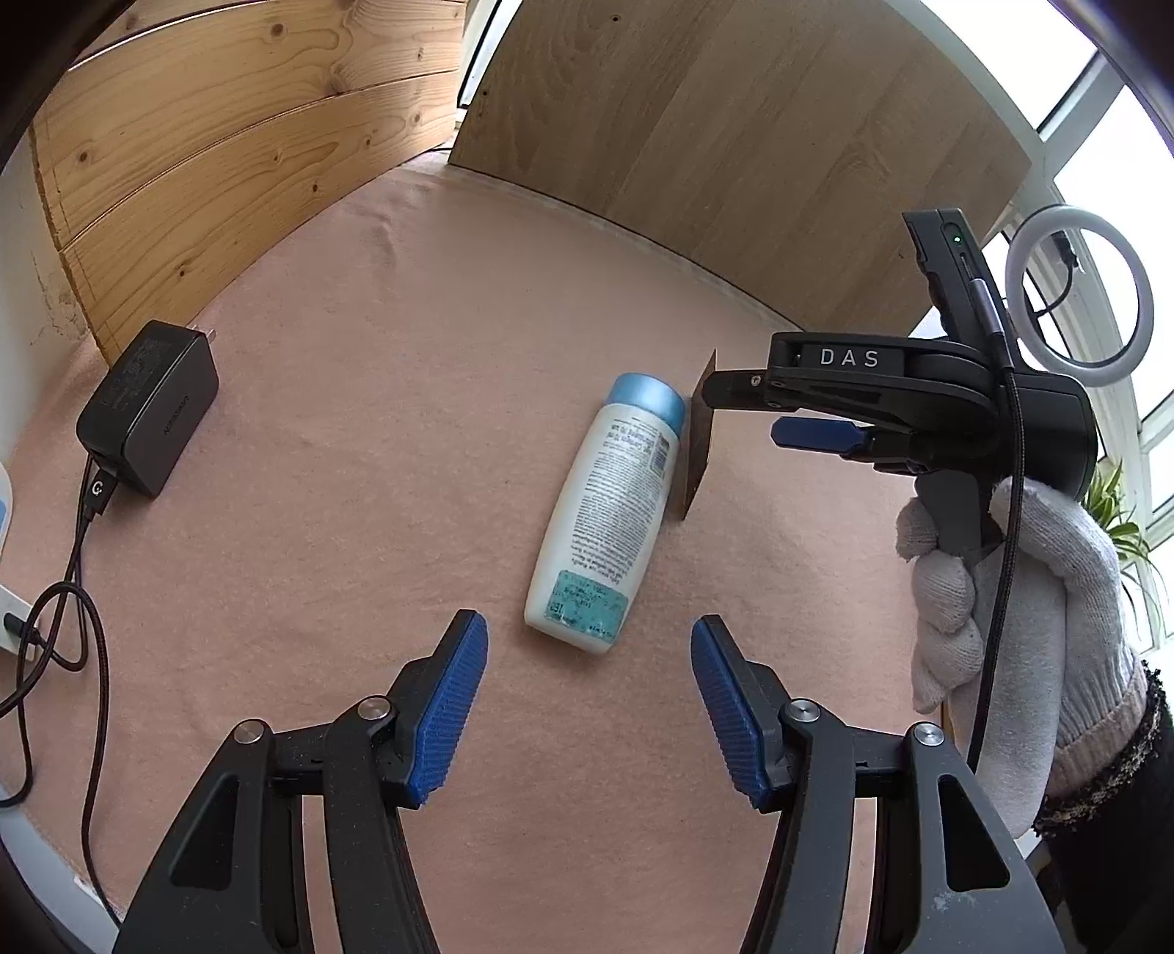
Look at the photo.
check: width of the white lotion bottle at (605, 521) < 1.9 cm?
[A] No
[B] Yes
[A]
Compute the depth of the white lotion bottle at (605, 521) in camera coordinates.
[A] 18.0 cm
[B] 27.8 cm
[A]
